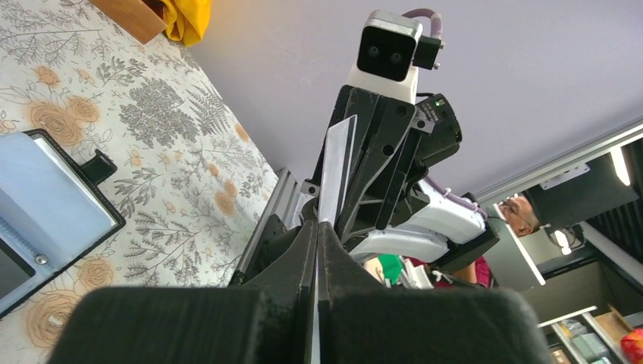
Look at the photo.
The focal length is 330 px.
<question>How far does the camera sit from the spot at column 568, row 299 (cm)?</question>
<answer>345.9cm.</answer>
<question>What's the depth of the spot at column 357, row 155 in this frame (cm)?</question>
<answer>22.5cm.</answer>
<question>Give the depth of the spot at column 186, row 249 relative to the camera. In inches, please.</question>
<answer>14.0in.</answer>
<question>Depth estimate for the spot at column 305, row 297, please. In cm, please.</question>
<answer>6.9cm.</answer>
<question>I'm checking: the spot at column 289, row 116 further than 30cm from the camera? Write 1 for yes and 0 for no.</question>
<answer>1</answer>
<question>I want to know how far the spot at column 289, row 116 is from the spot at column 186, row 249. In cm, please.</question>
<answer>41.8cm.</answer>
